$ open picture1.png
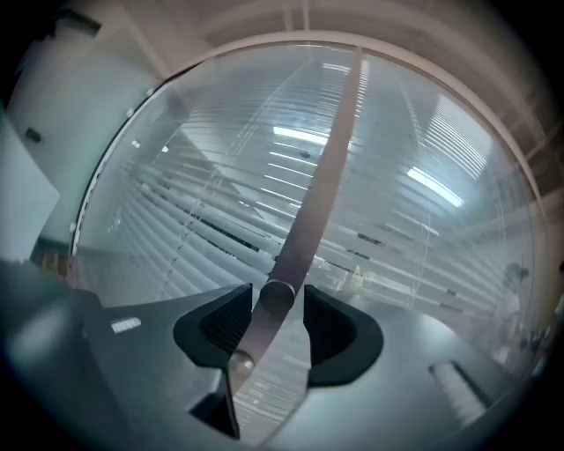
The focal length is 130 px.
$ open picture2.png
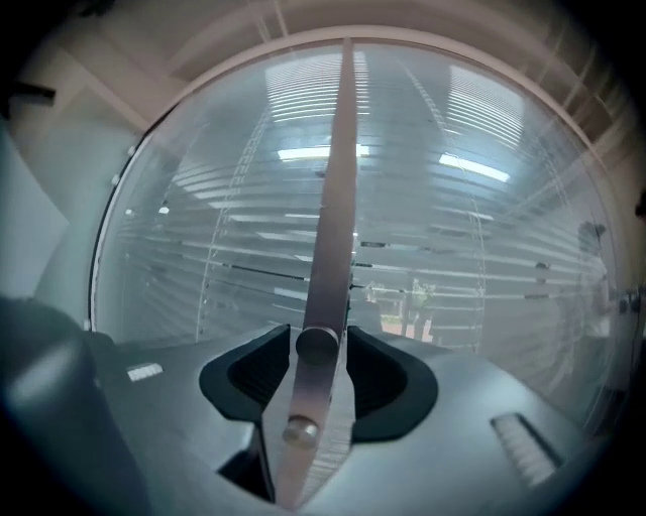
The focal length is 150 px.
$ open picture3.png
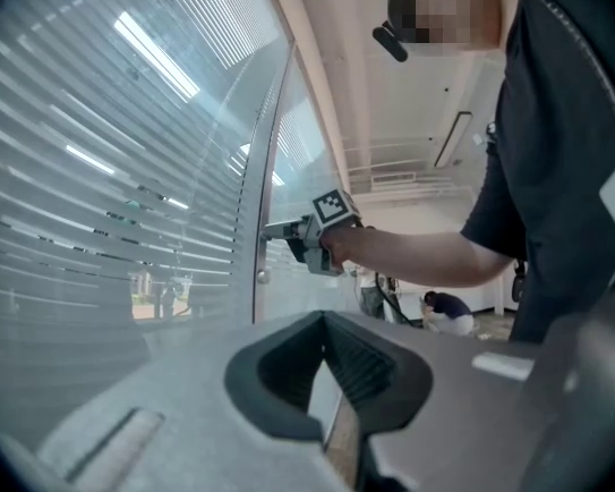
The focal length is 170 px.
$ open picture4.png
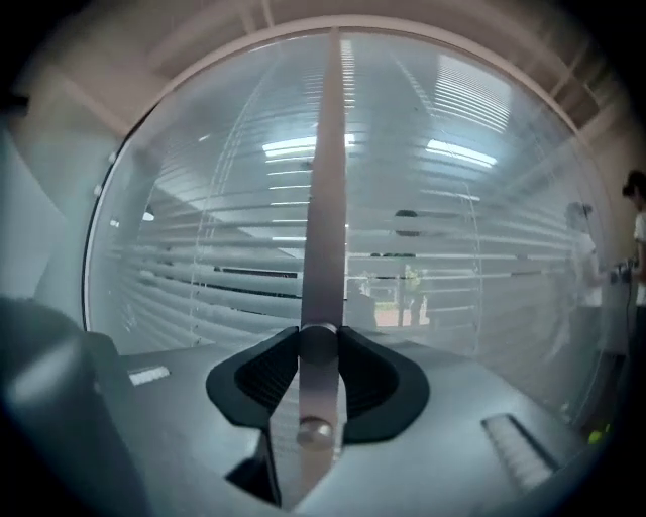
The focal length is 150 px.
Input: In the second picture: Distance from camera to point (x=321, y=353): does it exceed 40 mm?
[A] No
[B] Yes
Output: [B] Yes
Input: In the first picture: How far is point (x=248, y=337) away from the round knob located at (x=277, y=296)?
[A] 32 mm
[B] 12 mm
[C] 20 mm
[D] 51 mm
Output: [D] 51 mm
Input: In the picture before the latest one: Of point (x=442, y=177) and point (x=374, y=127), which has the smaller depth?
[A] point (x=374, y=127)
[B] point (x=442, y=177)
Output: [A] point (x=374, y=127)
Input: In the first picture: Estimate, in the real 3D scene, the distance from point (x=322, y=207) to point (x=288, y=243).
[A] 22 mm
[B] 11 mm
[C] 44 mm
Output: [C] 44 mm
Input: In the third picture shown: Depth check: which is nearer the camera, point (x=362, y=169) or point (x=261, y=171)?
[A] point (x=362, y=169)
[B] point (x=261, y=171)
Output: [B] point (x=261, y=171)
